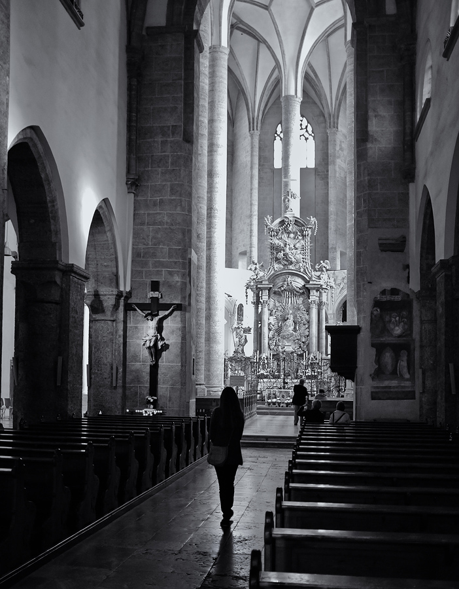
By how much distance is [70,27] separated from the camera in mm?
11641

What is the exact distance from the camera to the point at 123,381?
1442cm

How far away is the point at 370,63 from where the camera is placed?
14.7 meters

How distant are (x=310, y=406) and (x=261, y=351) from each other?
28.4ft

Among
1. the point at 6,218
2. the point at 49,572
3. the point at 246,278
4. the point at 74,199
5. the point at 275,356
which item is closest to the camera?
the point at 49,572

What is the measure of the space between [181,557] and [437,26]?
10.1m

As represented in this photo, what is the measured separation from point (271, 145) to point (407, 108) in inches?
920

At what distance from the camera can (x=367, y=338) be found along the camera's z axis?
1402 cm

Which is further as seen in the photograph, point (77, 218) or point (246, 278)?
point (246, 278)

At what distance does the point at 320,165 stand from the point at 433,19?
81.8 ft

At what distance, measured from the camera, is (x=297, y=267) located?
2883 cm

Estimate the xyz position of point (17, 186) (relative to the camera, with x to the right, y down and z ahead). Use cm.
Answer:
(-336, -170, 1096)

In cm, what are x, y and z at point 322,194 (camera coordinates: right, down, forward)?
(489, -527, 3662)

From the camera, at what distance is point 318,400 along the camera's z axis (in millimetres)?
11609

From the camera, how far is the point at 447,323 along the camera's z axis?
35.5ft

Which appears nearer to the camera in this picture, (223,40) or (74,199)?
(74,199)

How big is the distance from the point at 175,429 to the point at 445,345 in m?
4.52

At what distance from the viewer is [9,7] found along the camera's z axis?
28.0 feet

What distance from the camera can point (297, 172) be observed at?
30.7 m

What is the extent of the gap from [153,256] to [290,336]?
14.5 metres

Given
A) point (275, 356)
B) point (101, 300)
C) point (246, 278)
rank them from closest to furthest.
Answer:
point (101, 300) → point (275, 356) → point (246, 278)

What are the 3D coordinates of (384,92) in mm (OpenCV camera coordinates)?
(3270, -4248, 14586)

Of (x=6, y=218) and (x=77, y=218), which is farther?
(x=77, y=218)
